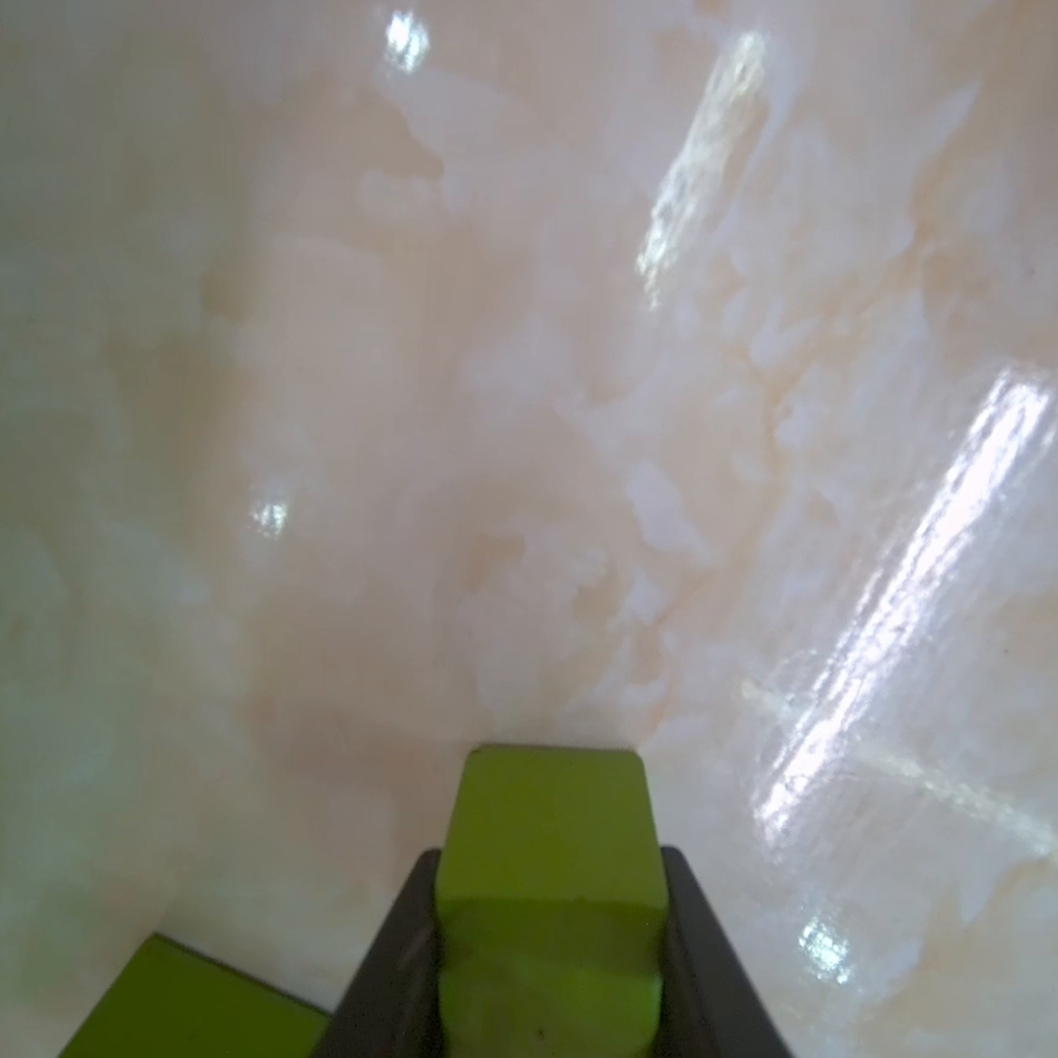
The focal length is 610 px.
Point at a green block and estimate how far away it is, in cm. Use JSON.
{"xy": [549, 870], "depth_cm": 8.0}
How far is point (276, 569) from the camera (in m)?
0.10
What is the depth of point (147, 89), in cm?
8.2
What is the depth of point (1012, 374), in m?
0.08
